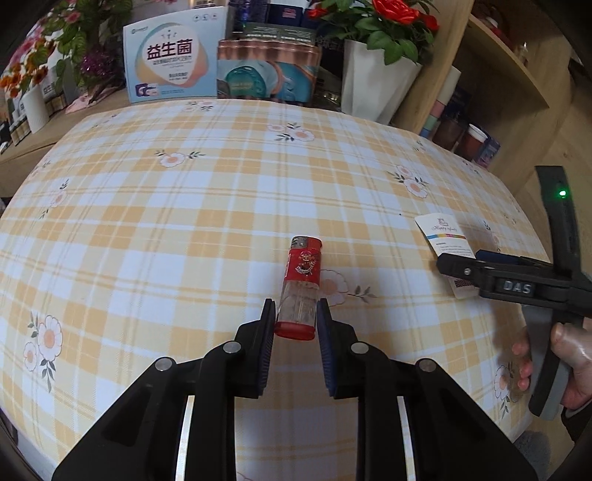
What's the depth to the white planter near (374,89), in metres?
0.366
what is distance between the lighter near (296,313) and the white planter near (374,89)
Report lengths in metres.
0.467
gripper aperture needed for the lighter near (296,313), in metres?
0.021
